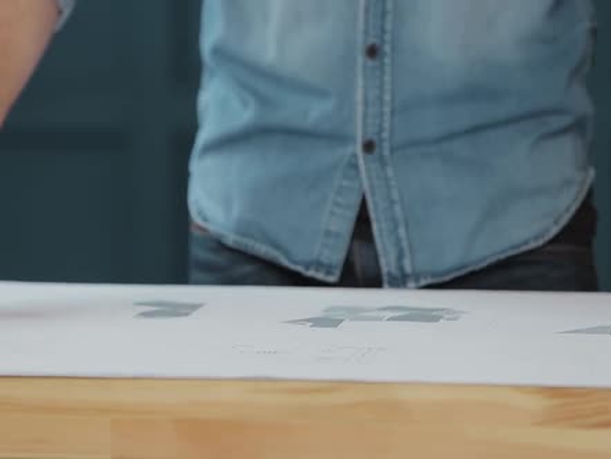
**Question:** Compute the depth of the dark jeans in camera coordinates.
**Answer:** 1.69m

